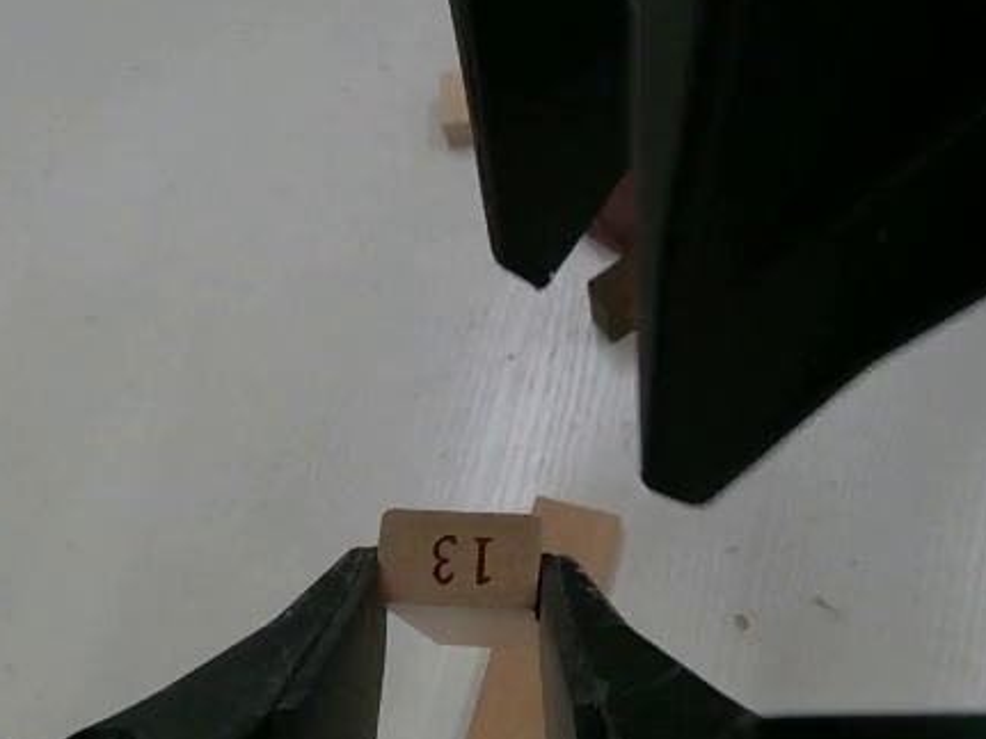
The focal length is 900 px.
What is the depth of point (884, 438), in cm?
30.9
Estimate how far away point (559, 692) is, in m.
0.087
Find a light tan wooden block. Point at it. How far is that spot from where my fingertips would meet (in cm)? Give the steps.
Where the fingertips would meet: pixel (458, 572), depth ~ 14.9 cm
Light tan wooden block: pixel (444, 559), depth ~ 13.8 cm
Forward = object depth - fingertip depth = 13.8 - 14.9 = -1.1 cm
Right of the fingertips ~ -0.2 cm
Down from the fingertips ~ -0.3 cm
Total distance = sqrt(forward**2 + right**2 + down**2) = sqrt((-1.1)**2 + (-0.2)**2 + (-0.3)**2) = 1.2 cm
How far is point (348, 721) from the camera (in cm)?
8.0
